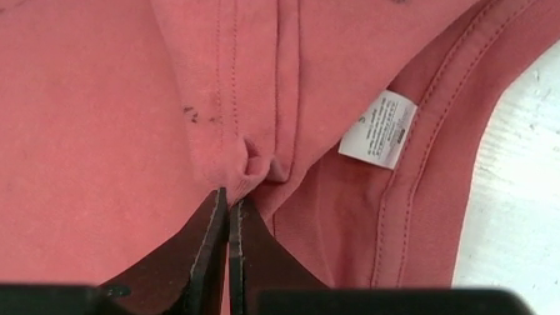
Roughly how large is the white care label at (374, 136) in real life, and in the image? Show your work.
True size ≈ 2.5 cm
Edges: (365, 162), (391, 91)
Size in pixels = √((391 − 365)² + (162 − 91)²) = 76 px
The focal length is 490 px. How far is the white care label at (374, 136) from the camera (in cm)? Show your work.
Depth = focal length × true size / size in pixels = 490 × 2.5 / 76 = 16.1 cm
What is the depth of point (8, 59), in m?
0.234
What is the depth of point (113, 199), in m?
0.214
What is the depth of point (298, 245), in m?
0.175
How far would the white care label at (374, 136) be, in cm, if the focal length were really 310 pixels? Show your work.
Depth = focal length × true size / size in pixels = 310 × 2.5 / 76 = 10.2 cm
